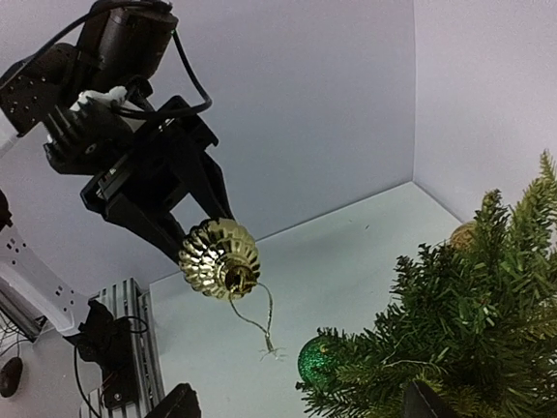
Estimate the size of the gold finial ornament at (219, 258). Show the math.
Actual size ≈ 3.8 cm
Endpoints: (219, 220), (219, 298)
Size in the image = 298 - 220 = 78 px
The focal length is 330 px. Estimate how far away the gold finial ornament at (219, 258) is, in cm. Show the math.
Depth = focal length × actual size / size in the image = 330 × 3.8 / 78 = 16.1 cm
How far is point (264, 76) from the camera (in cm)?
54.9
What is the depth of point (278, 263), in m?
0.697
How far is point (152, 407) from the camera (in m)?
0.481
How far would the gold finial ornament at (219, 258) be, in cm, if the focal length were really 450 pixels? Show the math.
Depth = focal length × actual size / size in the image = 450 × 3.8 / 78 = 21.9 cm
